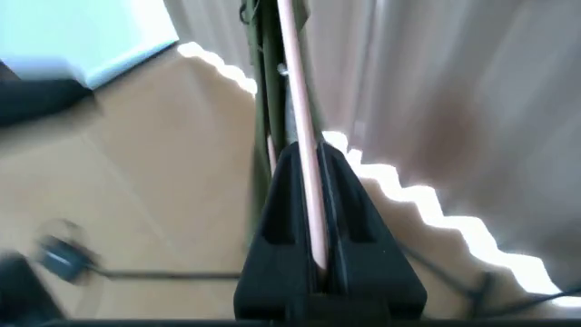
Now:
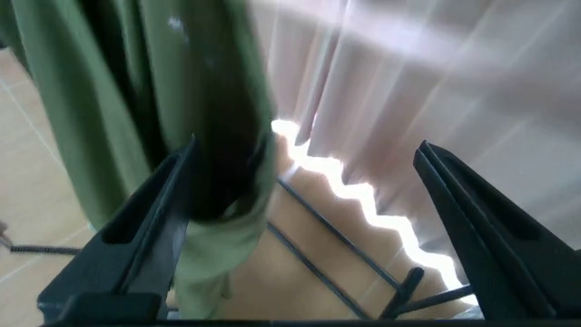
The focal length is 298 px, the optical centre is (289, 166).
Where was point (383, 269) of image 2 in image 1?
[453, 273]
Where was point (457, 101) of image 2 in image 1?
[510, 91]
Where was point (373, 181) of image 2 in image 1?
[432, 182]
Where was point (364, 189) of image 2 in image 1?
[422, 191]
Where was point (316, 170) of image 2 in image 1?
[368, 176]
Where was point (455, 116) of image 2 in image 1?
[511, 107]
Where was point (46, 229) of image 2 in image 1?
[134, 255]
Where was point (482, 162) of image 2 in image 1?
[552, 151]
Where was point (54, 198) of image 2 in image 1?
[137, 227]
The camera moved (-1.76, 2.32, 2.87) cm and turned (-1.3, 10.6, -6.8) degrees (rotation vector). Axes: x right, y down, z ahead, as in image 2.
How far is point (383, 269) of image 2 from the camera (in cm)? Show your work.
Match in image 1: (453, 273)
Lens distortion: small
Corrected for the turn = (453, 273) rotated by (1.3, -10.6, 6.8) degrees = (374, 272)
Disparity in x = 374 - 383 = -9 px, too small to triangulate
Estimated depth: about 104.8 cm
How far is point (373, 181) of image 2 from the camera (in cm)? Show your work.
Match in image 1: (432, 182)
Lens distortion: small
Corrected for the turn = (432, 182) rotated by (1.3, -10.6, 6.8) degrees = (367, 187)
Disparity in x = 367 - 373 = -6 px, too small to triangulate
Estimated depth: about 111.4 cm
